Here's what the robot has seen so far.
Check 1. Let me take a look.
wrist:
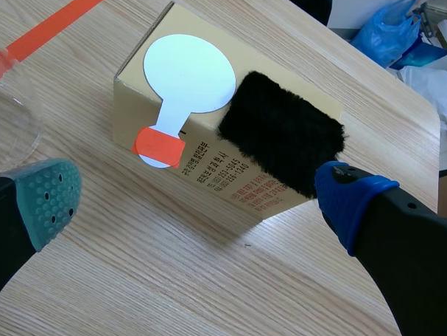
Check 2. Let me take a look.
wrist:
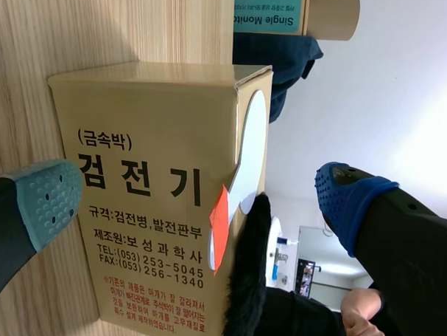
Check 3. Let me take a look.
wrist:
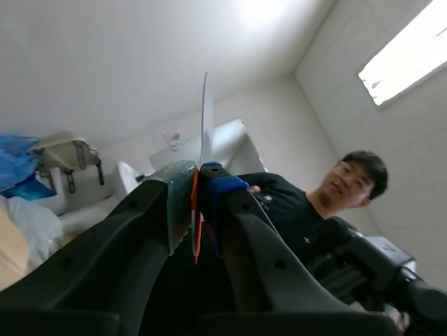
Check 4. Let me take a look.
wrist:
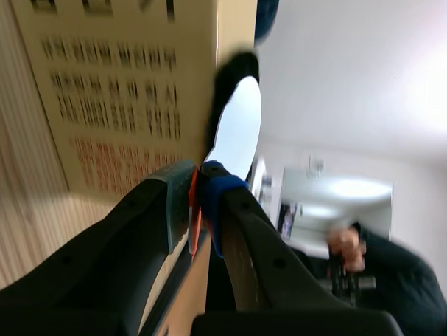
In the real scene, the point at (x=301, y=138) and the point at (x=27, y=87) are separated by 97.1 inches, point to point.
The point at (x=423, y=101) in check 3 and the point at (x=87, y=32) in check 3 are 72.6 inches apart.
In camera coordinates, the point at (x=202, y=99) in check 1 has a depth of 8.4 inches.
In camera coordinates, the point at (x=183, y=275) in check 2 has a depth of 6.7 inches.
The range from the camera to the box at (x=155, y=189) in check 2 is 6.0 inches.
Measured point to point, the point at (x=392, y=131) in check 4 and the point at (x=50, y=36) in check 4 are 90.2 inches apart.
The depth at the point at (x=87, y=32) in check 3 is 51.5 inches.
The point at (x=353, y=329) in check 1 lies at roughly 12.4 inches from the camera.
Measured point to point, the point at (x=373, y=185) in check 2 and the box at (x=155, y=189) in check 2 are 4.1 inches apart.
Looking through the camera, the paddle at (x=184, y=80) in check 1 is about 8.4 inches away.
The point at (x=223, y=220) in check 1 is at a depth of 12.0 inches.
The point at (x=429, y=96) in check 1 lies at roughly 72.7 inches from the camera.
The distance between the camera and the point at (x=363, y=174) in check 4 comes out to 100.3 inches.
